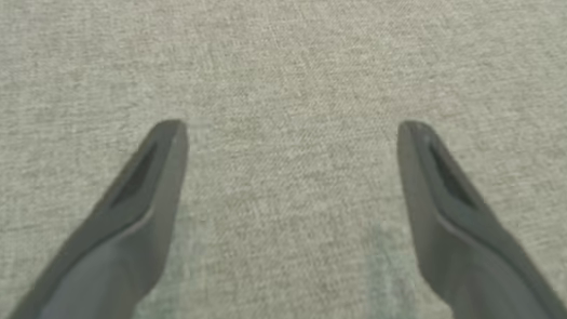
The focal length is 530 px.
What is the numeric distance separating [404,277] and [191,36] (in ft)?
0.300

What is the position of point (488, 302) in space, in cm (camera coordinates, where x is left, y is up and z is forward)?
(-2.8, -1.9, 7.2)

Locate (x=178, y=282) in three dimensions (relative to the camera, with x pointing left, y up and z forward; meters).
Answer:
(0.021, -0.025, 0.113)

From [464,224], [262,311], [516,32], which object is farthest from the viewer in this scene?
[516,32]

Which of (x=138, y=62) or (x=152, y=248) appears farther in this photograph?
(x=138, y=62)

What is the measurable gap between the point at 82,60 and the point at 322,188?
3.02 inches

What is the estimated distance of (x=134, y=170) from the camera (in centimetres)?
8.8

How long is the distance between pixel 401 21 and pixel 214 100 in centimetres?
7.2

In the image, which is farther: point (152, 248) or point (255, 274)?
point (255, 274)

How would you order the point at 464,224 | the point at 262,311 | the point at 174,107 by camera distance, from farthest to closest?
the point at 174,107
the point at 262,311
the point at 464,224

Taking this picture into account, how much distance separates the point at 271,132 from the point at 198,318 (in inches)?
2.00

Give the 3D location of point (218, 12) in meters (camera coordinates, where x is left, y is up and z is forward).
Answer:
(0.020, 0.048, 0.165)

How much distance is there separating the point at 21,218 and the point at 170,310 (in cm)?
3.9

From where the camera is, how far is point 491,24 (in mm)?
177

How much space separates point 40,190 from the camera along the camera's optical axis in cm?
12.1

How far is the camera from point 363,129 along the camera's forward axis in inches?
5.62

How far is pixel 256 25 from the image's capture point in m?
0.163

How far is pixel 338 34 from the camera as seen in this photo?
0.165 m

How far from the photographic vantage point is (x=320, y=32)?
0.164 metres

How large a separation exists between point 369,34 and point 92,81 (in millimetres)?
86

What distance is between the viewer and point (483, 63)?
0.539ft

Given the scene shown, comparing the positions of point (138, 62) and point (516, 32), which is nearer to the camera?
point (138, 62)

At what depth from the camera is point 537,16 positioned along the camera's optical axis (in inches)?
7.24
